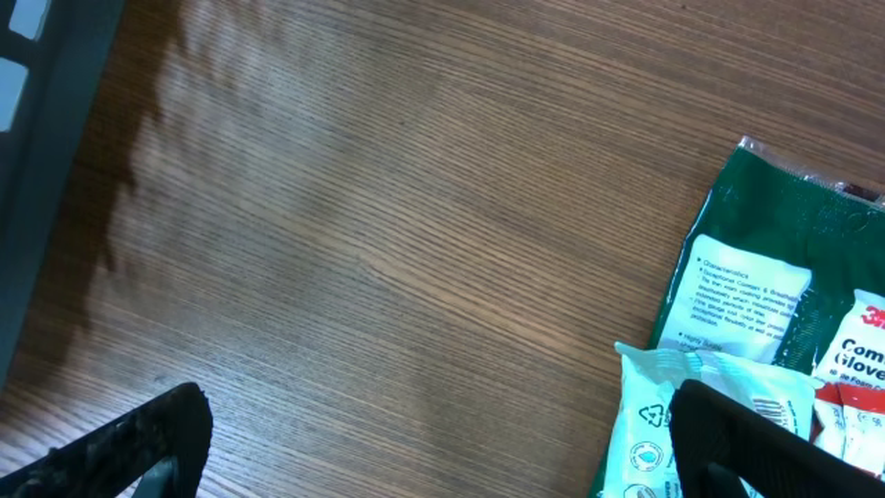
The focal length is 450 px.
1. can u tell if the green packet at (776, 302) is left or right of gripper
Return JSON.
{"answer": "right"}
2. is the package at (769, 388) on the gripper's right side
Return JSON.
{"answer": true}
